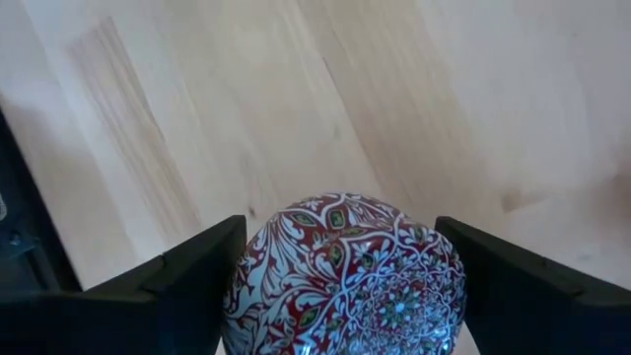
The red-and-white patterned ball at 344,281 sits 0.040 metres from the gripper's fingertips.
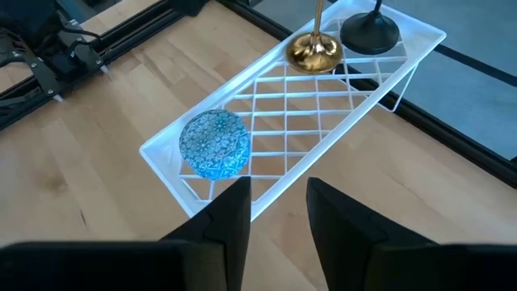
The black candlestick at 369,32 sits 0.275 metres from the gripper's fingertips.
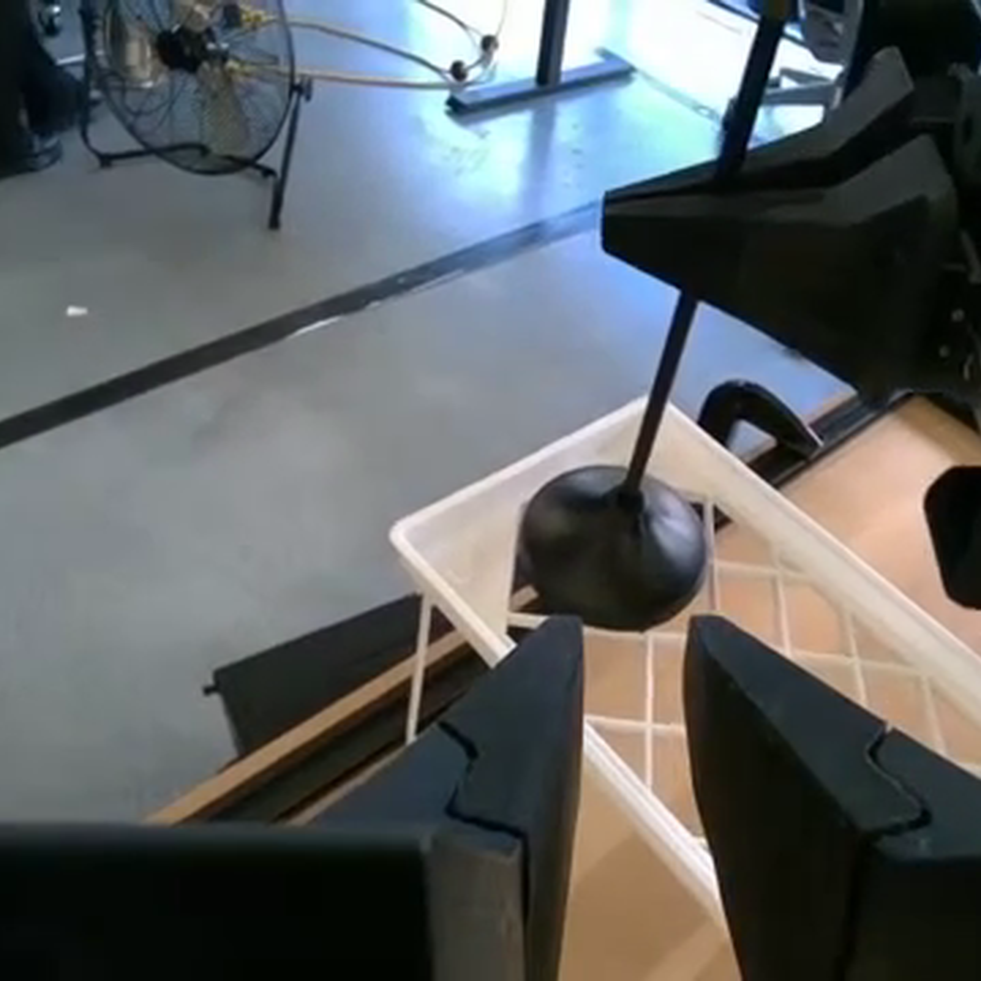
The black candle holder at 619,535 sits 0.198 metres from the gripper's fingertips.
